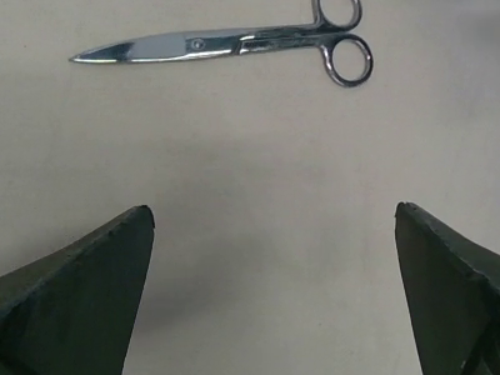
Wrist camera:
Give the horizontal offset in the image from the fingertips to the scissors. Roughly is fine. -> 19 mm to the right, more or less.
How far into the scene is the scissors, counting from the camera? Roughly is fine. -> That's 231 mm.
